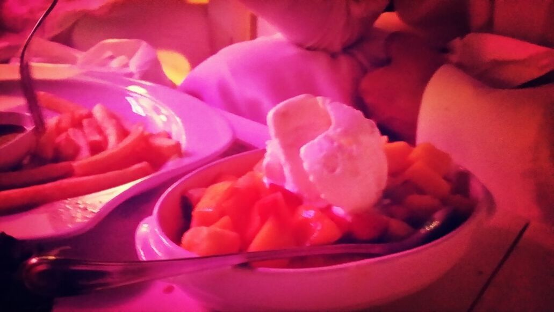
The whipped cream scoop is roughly six centimetres across.
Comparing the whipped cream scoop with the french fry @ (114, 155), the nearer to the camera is the whipped cream scoop.
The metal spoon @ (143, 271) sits twenty-nine centimetres from the camera.
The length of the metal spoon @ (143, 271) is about fifteen centimetres.
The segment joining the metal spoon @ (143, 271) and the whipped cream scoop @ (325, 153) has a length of nine centimetres.
